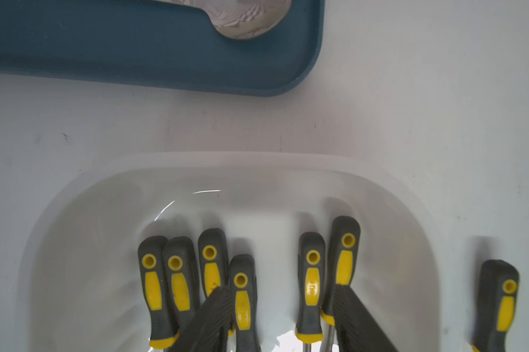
Prompt: what's the in-plane offset to the spoon from the tool tip's line
Answer in cm. Number only. Use signs: + is right and up.
Response: (-1.4, 10.2)

Prompt: In this wrist-cam shot, is the blue tray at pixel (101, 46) on the left or the right side of the fingers?
Response: left

Prompt: What's the planar correction from the current tool axis to the seventh file, in cm? Number only. Use signs: + is right and up.
Response: (15.1, -5.3)

Prompt: Estimate how much forward motion is left before the fingertips draw level with the seventh file. Answer in cm. Number only.
Response: 3.1

Prompt: gripper cam: up or down to line up with the blue tray?
Response: up

